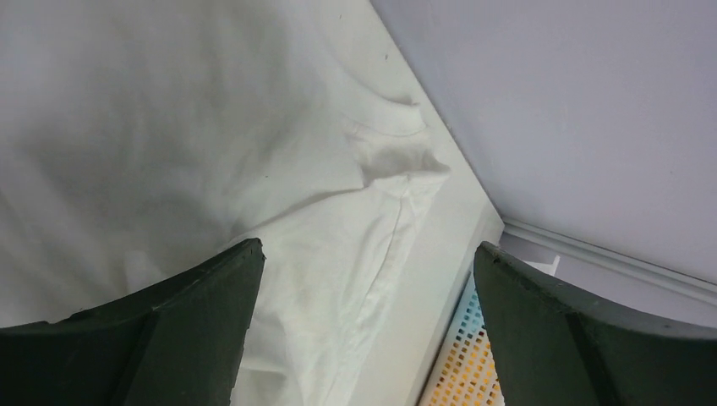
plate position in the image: not in this picture
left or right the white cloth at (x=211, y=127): left
